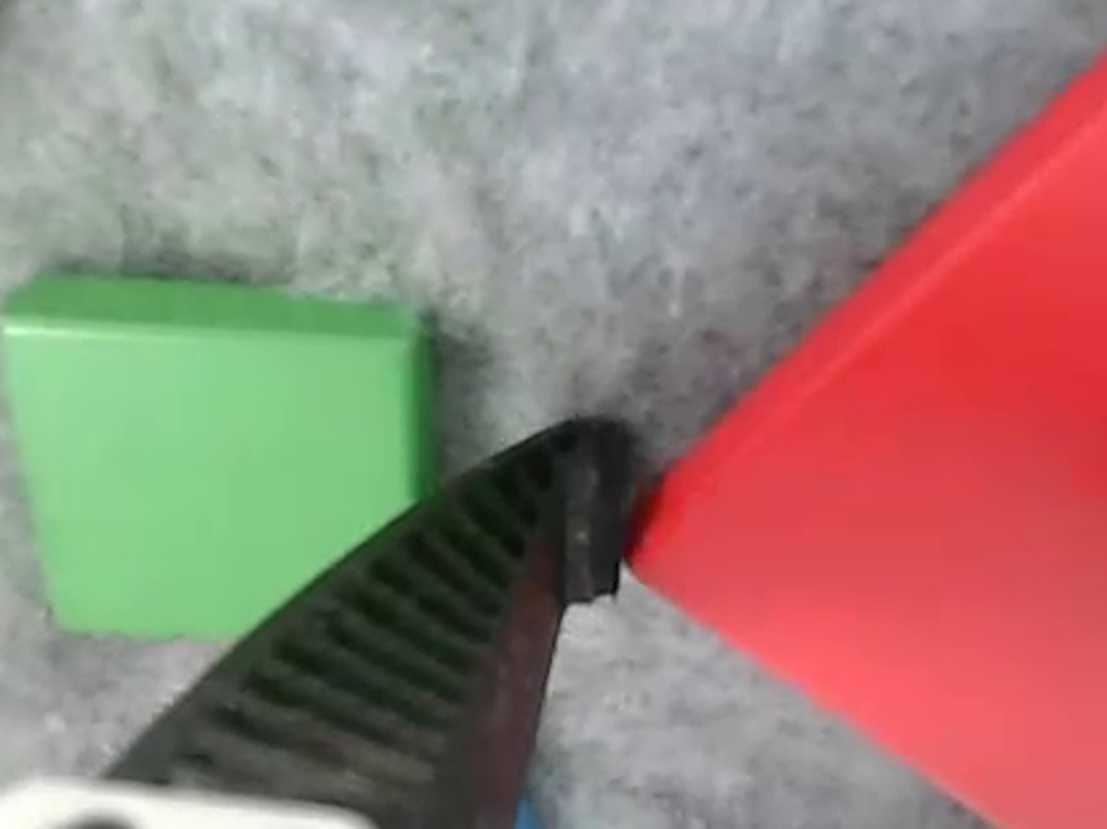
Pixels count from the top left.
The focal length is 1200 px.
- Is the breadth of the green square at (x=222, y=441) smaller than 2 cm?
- Nope.
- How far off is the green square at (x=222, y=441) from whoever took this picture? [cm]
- 10.7 cm.
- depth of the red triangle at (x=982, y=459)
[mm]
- 109 mm.
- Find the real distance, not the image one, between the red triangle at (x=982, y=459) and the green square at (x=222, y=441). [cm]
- 6.8 cm.
